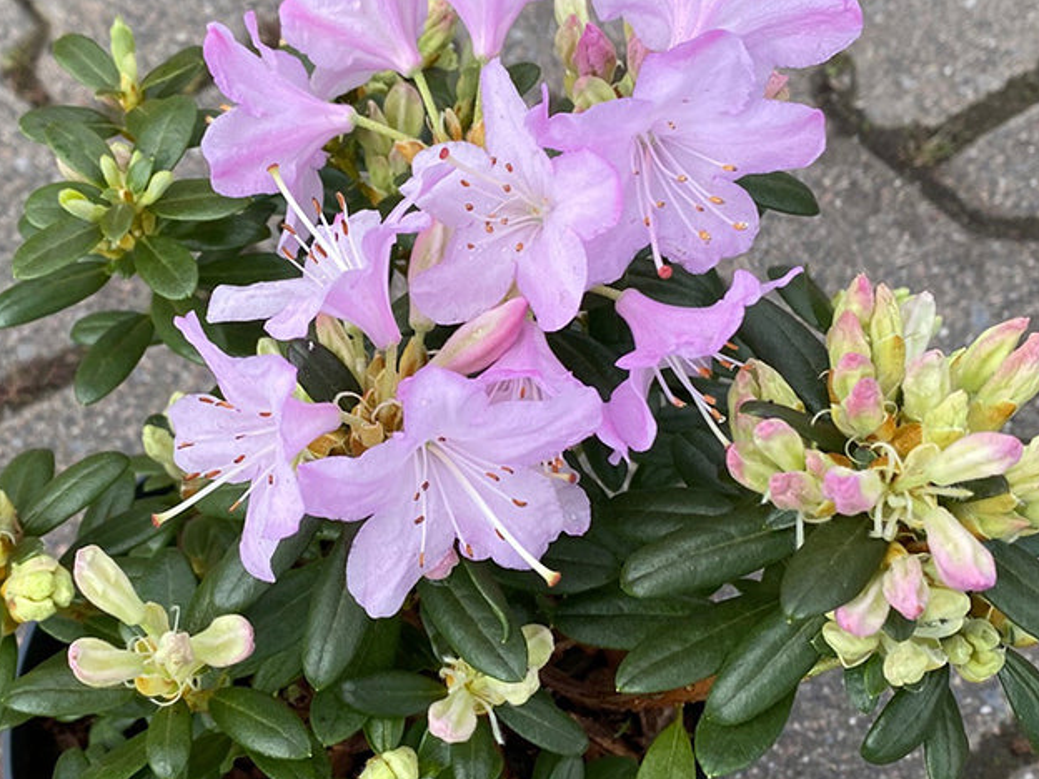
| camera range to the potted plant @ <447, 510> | 501 millimeters |
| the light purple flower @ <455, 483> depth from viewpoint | 497 millimeters |
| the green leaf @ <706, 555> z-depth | 533 millimeters |
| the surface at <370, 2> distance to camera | 528 millimeters |
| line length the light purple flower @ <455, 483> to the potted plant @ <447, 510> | 7 millimeters |
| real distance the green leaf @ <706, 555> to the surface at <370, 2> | 146 millimeters |
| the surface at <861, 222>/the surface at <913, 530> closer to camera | the surface at <913, 530> |
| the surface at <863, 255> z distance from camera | 938 millimeters |
